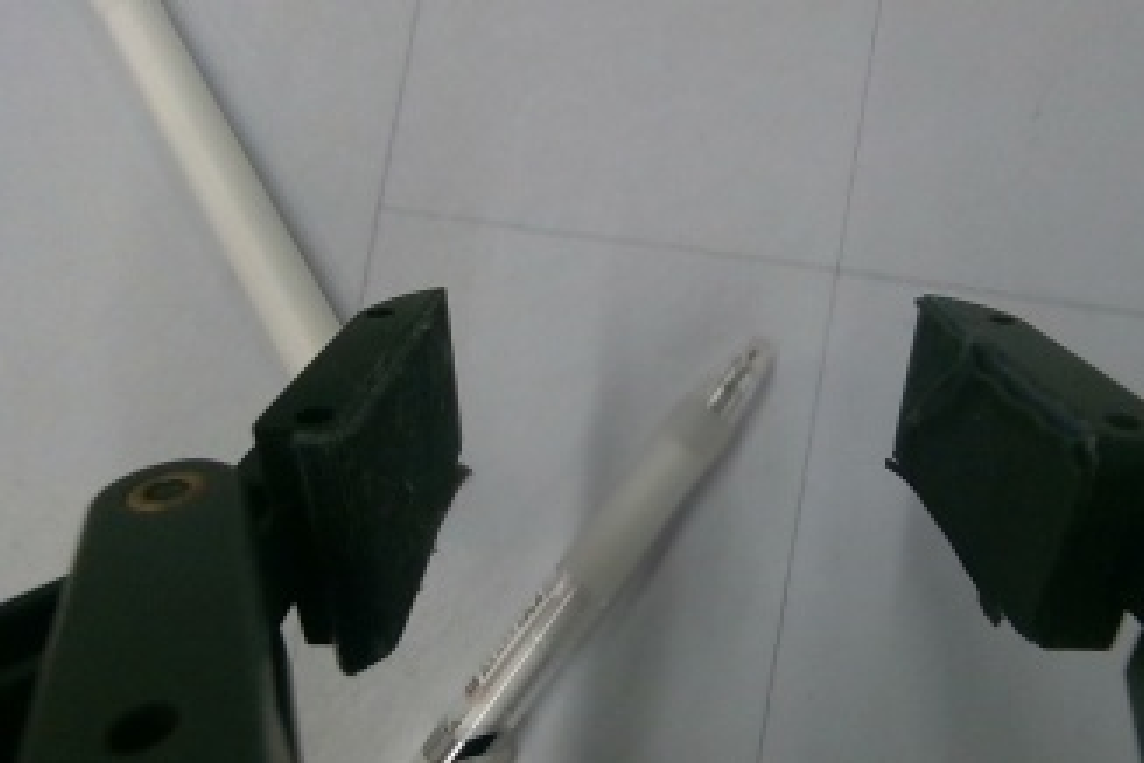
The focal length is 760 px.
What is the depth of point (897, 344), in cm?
14.1
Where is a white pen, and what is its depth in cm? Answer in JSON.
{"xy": [463, 761], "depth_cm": 14.1}
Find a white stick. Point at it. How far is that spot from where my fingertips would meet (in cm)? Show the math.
Where the fingertips would meet: at (662, 386), depth ≈ 10.8 cm
White stick: at (267, 260), depth ≈ 14.9 cm
Ahead = object depth − fingertip depth = 14.9 − 10.8 = 4.1 cm
Right of the fingertips ≈ -7.6 cm
Down from the fingertips ≈ -2.7 cm
Distance = √(ahead² + right² + down²) = √(4.1² + (-7.6)² + (-2.7)²) = 9.0 cm
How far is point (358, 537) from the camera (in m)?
0.08
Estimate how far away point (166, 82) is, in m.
0.15
